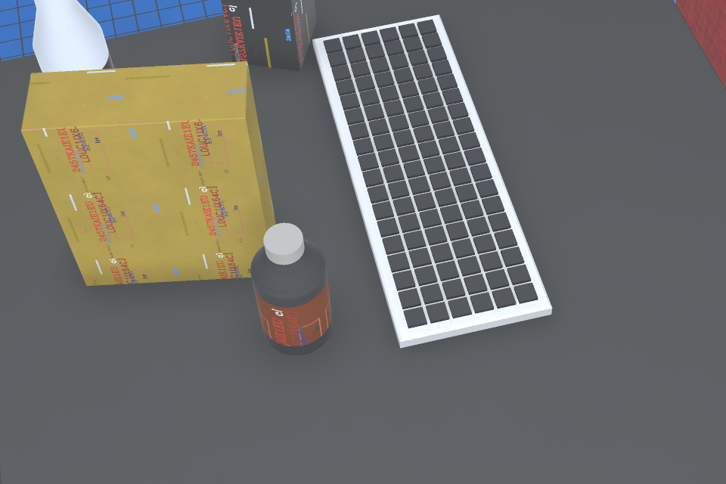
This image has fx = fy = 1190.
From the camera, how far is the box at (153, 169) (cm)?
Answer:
90.7 centimetres
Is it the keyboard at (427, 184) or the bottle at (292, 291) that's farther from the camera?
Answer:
The keyboard
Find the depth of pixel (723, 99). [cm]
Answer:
112.6 centimetres
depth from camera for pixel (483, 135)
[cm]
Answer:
109.4 centimetres
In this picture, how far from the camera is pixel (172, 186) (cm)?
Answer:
92.4 centimetres
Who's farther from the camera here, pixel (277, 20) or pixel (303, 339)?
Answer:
Pixel (277, 20)
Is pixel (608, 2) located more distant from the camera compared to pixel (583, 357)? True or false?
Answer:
True
